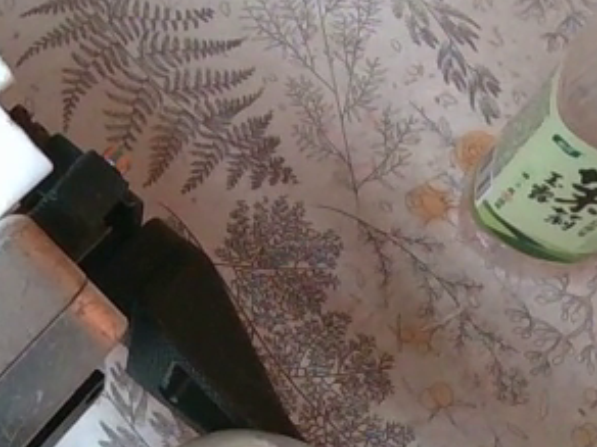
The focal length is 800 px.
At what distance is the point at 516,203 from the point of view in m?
0.323

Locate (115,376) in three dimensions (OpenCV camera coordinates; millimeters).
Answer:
(-78, 65, 334)

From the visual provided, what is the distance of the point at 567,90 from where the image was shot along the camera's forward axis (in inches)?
10.74

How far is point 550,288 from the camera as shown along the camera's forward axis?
0.380 metres

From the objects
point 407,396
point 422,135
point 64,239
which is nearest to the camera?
point 64,239

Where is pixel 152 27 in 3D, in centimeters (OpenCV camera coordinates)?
(-7.3, -9.8, 40.2)

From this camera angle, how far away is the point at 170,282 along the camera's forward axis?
0.580 feet

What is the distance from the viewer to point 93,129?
0.376 m

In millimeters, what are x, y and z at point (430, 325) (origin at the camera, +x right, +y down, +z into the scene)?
(60, 47, 364)

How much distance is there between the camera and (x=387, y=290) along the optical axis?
36.7cm

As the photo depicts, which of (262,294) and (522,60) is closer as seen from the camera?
(262,294)

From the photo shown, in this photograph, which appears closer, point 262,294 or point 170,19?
point 262,294

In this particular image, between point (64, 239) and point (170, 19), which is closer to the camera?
point (64, 239)

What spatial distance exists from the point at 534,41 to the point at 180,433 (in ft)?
0.902

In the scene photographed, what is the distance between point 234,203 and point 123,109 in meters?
0.071

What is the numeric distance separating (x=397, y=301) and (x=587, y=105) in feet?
0.443

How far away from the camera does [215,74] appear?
0.397m

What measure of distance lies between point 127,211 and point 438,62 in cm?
27.6

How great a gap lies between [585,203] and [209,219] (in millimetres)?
163

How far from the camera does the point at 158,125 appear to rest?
15.04 inches

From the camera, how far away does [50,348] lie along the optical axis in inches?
4.17

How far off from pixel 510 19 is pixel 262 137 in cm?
15.5

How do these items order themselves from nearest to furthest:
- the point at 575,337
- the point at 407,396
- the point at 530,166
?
the point at 530,166, the point at 407,396, the point at 575,337
